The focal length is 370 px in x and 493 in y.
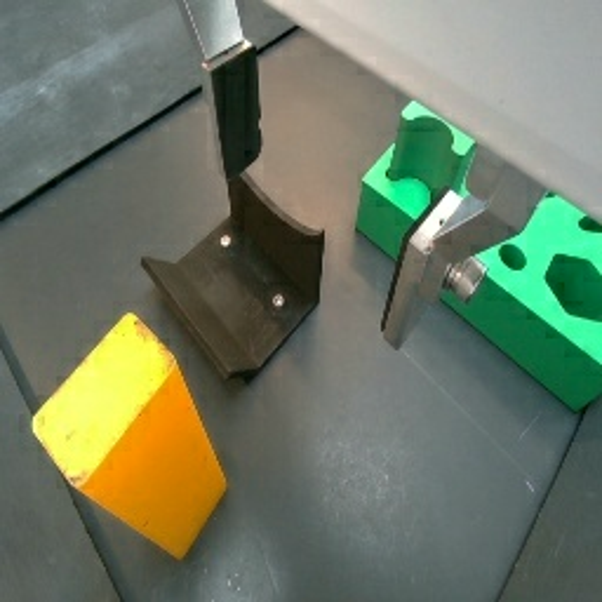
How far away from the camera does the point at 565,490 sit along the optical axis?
0.852 ft

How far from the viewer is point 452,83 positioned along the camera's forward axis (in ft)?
0.23

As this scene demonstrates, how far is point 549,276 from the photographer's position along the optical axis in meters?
0.33

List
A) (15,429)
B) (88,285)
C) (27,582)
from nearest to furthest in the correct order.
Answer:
(27,582), (15,429), (88,285)

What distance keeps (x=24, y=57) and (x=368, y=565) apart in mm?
499

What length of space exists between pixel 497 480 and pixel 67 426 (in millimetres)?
284

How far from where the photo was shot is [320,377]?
0.31 m

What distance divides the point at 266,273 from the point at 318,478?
0.15 metres

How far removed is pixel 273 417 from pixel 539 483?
20.6 centimetres

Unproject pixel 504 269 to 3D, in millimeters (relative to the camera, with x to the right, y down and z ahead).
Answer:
(172, -19, 298)

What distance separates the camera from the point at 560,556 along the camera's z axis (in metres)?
0.23

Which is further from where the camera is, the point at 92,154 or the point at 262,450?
the point at 92,154

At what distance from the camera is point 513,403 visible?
30.1cm

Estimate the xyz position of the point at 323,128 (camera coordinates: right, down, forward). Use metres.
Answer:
(0.036, -0.161, 0.455)

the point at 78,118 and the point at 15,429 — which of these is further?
the point at 78,118

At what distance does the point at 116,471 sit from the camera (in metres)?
0.14

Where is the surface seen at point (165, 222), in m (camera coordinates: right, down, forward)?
(-0.136, -0.062, 0.387)

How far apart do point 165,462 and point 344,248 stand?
0.810 ft

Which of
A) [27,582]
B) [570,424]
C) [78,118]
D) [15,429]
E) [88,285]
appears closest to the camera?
[27,582]

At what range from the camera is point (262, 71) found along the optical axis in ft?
1.67

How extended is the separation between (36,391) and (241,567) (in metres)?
0.20

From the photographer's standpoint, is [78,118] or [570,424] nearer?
[570,424]

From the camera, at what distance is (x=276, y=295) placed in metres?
0.34
